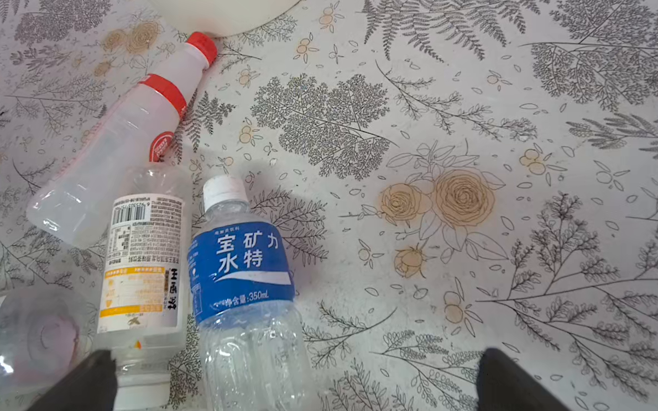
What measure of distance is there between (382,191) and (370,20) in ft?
0.512

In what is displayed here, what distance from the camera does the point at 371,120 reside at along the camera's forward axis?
298 mm

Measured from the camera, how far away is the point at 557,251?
246 millimetres

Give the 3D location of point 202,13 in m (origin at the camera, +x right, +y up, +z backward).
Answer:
(-0.120, 0.171, -0.327)

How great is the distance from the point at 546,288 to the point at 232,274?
0.186m

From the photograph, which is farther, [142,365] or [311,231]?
[311,231]

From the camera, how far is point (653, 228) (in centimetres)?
24.0

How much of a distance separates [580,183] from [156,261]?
0.280 m

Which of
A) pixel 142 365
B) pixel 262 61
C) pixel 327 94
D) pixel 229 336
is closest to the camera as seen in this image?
pixel 229 336

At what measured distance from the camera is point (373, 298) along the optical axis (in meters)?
0.259

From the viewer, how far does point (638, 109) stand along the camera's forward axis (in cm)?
26.1

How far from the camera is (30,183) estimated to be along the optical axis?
0.354 meters

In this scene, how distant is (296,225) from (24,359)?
0.196 m

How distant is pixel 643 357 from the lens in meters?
0.224

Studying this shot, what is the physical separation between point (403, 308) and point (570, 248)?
0.106 m

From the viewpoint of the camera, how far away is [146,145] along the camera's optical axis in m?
0.294

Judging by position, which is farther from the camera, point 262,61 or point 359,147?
point 262,61

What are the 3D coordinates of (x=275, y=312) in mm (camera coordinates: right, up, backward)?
(-31, -56, -219)

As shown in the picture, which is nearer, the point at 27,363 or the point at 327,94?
the point at 27,363

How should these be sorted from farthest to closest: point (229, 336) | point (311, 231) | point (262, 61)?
point (262, 61) > point (311, 231) > point (229, 336)

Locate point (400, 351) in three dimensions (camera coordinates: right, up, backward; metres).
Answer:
(0.043, -0.083, -0.247)

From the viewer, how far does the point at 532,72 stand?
0.929ft

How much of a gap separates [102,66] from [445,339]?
419 mm
